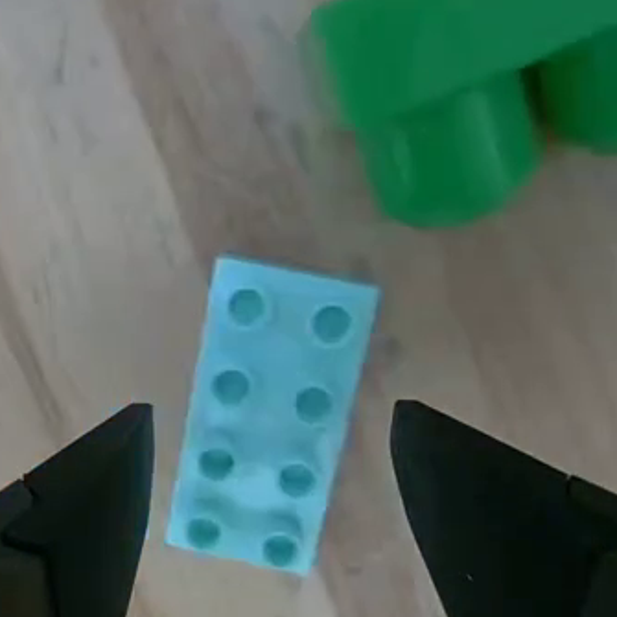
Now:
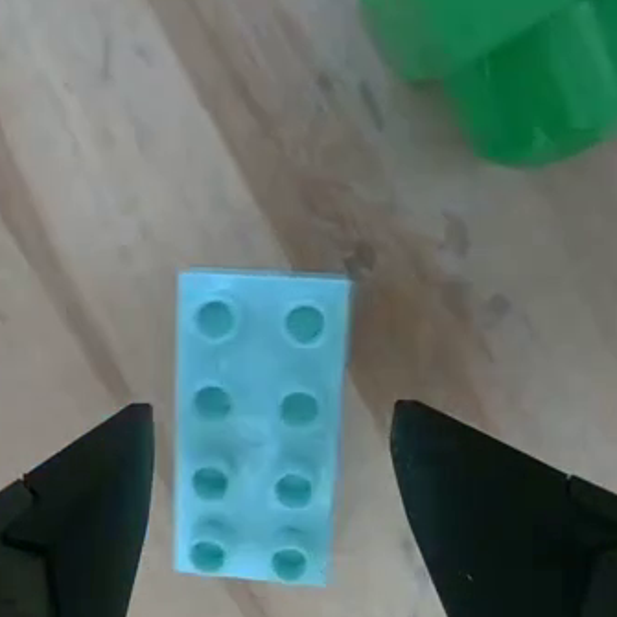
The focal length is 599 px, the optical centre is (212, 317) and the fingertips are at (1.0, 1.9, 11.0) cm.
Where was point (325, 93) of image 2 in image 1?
[258, 127]
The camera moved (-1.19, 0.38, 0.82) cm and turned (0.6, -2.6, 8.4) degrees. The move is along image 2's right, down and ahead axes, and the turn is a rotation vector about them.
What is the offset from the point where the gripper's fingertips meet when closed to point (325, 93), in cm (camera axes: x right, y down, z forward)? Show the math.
Same point in image 1: (258, 127)
Lens distortion: small
Without the rotation = (258, 127) rotated by (-0.6, 2.6, -8.4) degrees = (257, 127)
Shift in x = 257 - 325 = -68 px
Pixels from centre = 257 - 212 = 45 px
Depth = (focal length × move right - pixels from centre × move ahead) / shift = (599 × (-1.19) - 45 × 0.82) / (-68) = (-712.81 - 36.9) / (-68) = -749.71 / (-68) = 11.0 cm
Right of the camera = (x - centre x) × depth / focal length = (325 - 212) × 11.0 / 599 = 2.1 cm
Down from the camera = (y - centre y) × depth / focal length = (93 - 317) × 11.0 / 599 = -4.1 cm
Offset = (right, down, depth) - fingertips = (2.1, -4.1, 11.0) - (1.0, 1.9, 11.0) = (1.1, -6.0, 0.0) cm
Would closing now pinch that exact spot? no
